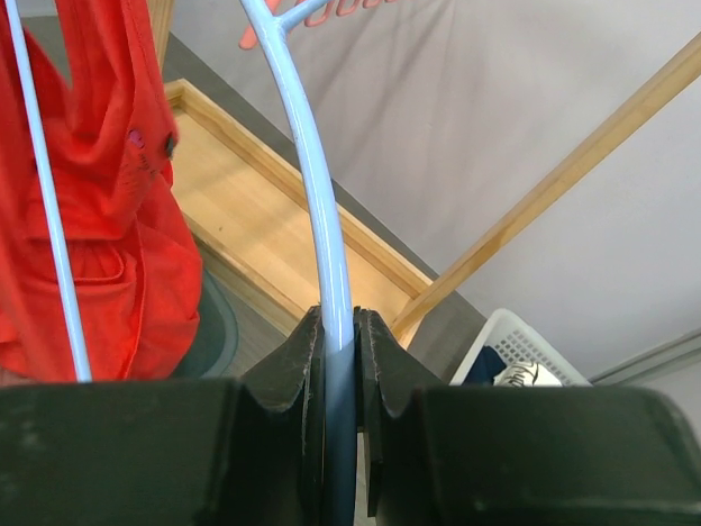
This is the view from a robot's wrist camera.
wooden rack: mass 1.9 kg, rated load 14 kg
Input: What distance is the blue bar at (315,163) from the camera at? (Unit: inches)
Output: 5.0 inches.
Input: checking depth order, pixel (180,26) or pixel (525,279) nearer the camera?
Output: Pixel (525,279).
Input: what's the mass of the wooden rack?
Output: 1.9 kg
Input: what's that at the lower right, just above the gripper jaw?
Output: It's a white plastic basket with perforated sides and some dark and white items inside.
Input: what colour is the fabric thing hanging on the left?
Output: bright red
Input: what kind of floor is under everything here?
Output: grey floor, looks like wood planks
